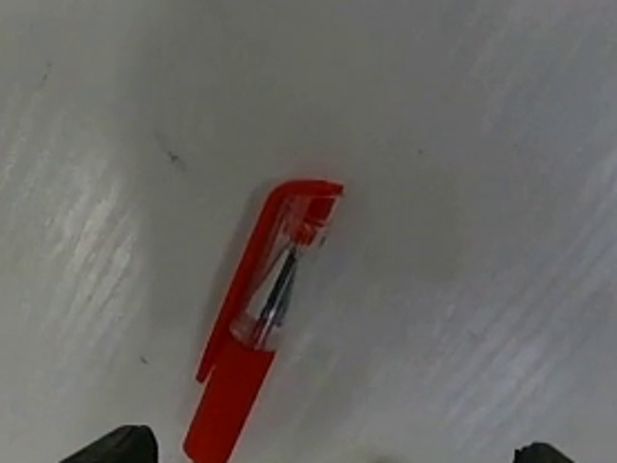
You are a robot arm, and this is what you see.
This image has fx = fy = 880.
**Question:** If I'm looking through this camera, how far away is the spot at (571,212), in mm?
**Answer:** 172 mm

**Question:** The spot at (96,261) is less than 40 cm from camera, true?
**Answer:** Yes

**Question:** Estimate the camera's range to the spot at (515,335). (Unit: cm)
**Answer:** 18.1 cm

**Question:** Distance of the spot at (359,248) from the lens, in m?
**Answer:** 0.175 m

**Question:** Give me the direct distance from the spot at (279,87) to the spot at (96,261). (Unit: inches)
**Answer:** 2.0 in

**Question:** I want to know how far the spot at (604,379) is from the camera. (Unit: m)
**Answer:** 0.184 m

